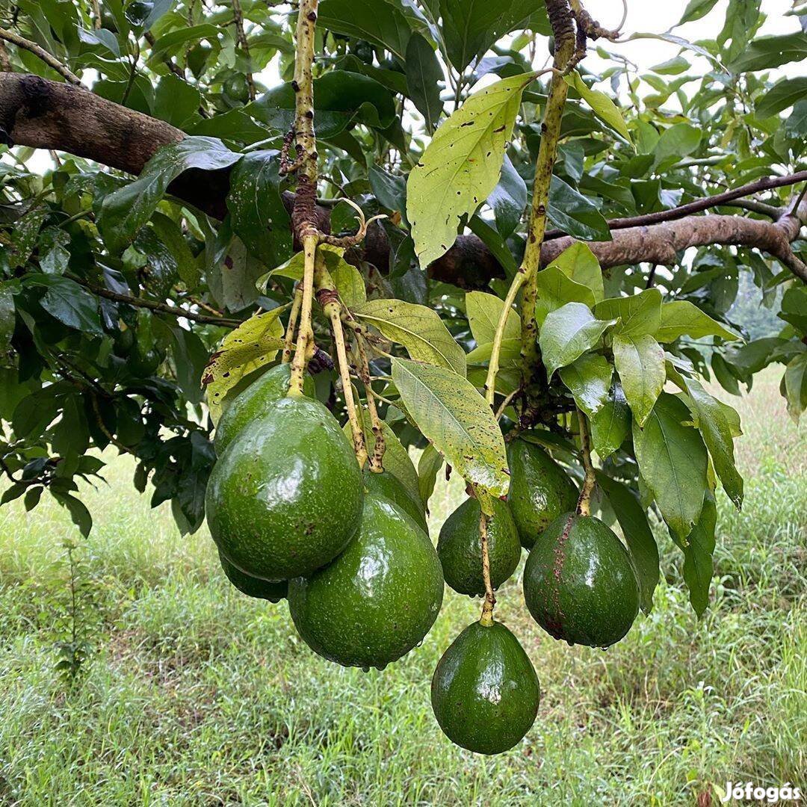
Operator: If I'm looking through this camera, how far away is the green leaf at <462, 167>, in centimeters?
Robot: about 84.7 cm
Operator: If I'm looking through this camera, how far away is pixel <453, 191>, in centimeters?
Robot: about 84.8 cm
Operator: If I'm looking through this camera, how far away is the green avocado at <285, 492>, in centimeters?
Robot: about 65.7 cm
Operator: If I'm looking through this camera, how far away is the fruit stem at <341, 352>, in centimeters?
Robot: about 65.8 cm
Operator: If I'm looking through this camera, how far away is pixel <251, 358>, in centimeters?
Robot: about 78.3 cm
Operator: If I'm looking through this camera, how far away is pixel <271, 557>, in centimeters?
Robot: about 65.6 cm
